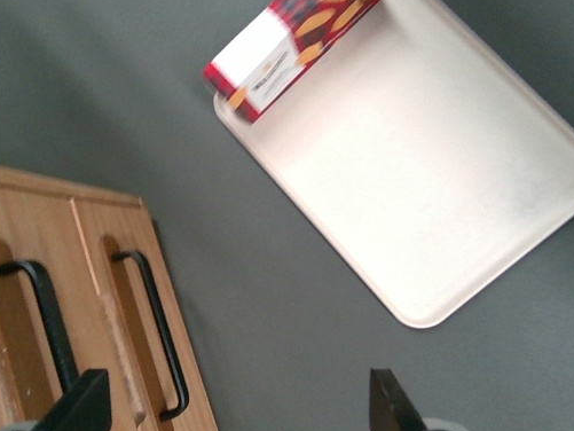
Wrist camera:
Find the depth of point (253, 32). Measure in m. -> 0.438 m
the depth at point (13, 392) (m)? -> 0.267 m
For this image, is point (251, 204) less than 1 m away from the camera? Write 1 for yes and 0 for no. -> 1
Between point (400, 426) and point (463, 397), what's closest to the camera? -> point (400, 426)
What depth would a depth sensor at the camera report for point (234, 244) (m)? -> 0.546 m
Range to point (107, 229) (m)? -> 0.445 m
